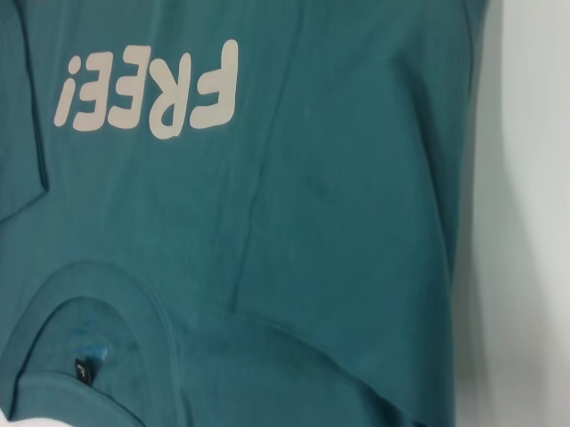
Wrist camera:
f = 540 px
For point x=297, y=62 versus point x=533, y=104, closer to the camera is point x=533, y=104.
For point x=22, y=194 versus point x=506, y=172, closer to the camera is point x=506, y=172.
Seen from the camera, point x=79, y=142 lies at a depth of 380 millimeters.
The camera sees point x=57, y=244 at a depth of 380 millimeters.
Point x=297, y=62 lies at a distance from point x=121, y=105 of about 142 millimeters.
